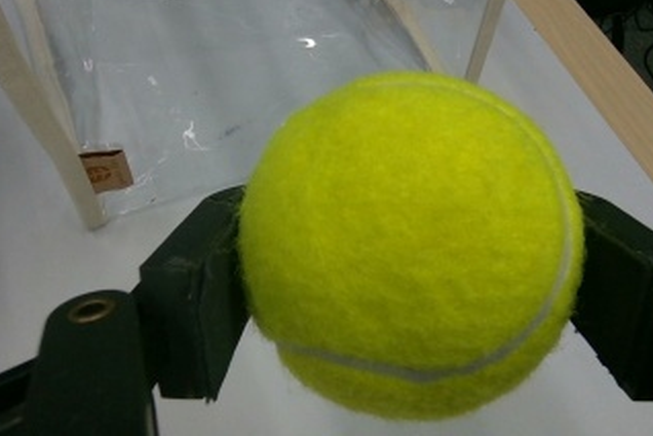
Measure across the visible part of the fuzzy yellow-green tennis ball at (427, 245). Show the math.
Actual size ≈ 5.9 cm
Opposite edges: (239, 245), (582, 245)
Size in pixels = 582 - 239 = 343 px
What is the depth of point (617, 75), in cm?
40.6
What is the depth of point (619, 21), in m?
1.485
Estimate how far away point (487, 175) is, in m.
0.071
